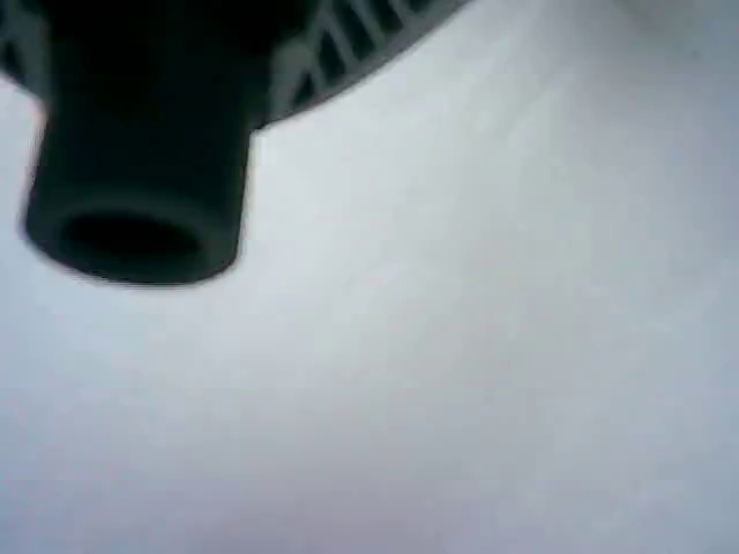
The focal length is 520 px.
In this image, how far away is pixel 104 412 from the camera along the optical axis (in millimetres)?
239

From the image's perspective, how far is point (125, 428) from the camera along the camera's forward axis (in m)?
0.24

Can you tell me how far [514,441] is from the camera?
272 mm

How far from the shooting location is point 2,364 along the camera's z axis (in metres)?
0.23

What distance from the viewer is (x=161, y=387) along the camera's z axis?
0.24 meters

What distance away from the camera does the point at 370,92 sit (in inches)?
10.10

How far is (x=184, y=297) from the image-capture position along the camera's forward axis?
9.59 inches

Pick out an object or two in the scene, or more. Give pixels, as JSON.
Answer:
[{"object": "sleeve", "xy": [135, 169]}]
